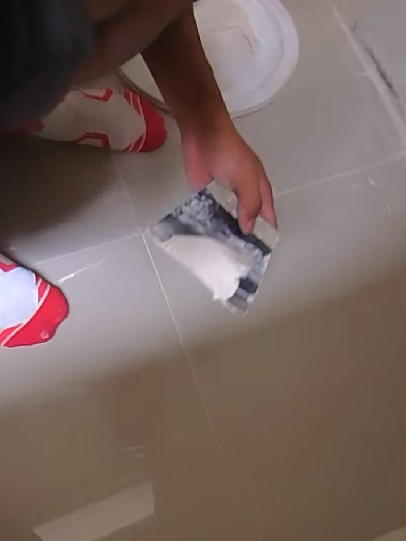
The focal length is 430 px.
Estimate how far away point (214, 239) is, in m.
0.374
